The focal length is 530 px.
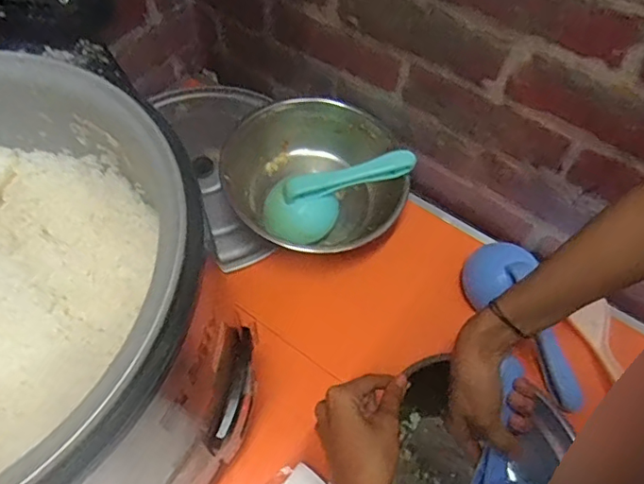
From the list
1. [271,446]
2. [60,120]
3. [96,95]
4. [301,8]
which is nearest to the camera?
[96,95]

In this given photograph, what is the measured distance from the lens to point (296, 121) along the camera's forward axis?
2.453 feet

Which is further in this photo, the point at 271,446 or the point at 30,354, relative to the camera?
the point at 271,446

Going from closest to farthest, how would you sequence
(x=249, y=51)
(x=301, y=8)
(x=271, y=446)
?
(x=271, y=446) < (x=301, y=8) < (x=249, y=51)

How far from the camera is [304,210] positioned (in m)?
0.67

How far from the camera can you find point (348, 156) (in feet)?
2.50

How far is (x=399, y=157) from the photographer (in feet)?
2.15

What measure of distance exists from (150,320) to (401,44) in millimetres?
452

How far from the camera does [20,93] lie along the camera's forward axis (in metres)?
0.42

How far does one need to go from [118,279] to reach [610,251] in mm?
411

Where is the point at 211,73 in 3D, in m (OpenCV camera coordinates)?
(-0.187, -0.286, 0.902)

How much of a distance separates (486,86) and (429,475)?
0.41m

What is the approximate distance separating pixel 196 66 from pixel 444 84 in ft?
1.54

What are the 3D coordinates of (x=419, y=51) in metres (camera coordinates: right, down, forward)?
(0.111, -0.216, 0.602)

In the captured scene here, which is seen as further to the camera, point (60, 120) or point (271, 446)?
point (271, 446)

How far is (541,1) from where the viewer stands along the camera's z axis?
1.556 ft

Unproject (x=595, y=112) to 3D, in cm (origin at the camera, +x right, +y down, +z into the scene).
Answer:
(26.5, -12.6, 51.5)

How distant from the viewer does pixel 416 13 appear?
0.57 m

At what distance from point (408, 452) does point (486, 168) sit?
0.35 m

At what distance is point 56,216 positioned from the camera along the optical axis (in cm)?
48.8

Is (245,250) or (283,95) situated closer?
(245,250)

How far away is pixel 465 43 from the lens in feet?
1.83

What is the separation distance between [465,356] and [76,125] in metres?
0.38
